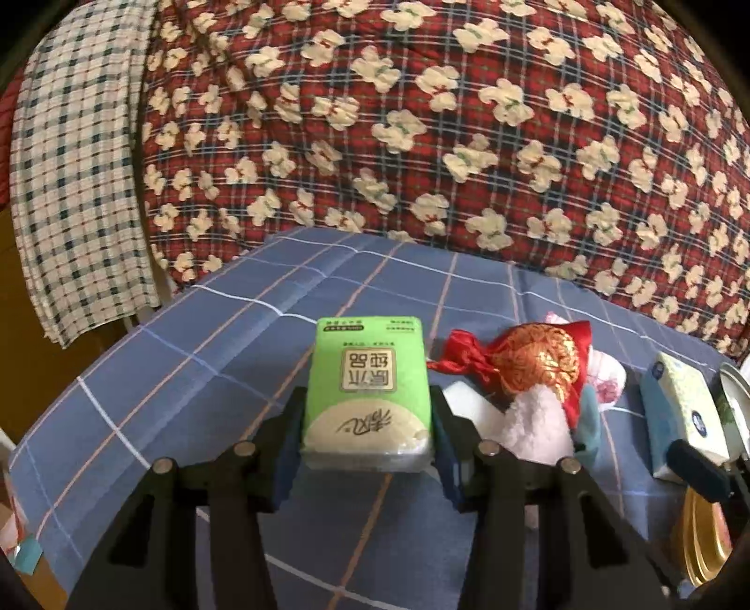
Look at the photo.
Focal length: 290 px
Prompt: the green tissue pack at <368, 394>, width
Response: The green tissue pack at <368, 394>: about 4.7 centimeters.

Prompt: Any idea how far the green tissue pack at <368, 394> is from the worktop at <188, 376>?
Response: Roughly 16.6 centimeters.

